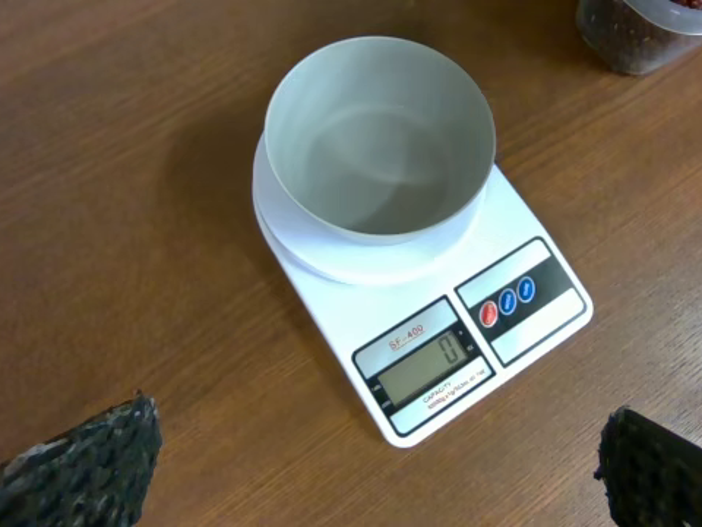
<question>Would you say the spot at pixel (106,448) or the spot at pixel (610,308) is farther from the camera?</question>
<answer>That would be the spot at pixel (610,308).</answer>
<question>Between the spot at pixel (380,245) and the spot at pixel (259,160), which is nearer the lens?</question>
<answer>That's the spot at pixel (380,245).</answer>
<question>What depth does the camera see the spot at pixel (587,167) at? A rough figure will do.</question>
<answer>Depth: 0.33 metres.</answer>
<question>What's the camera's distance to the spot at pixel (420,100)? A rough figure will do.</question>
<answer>Estimated at 0.29 metres.</answer>
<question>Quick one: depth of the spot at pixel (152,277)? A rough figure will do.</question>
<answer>Maybe 0.31 metres.</answer>
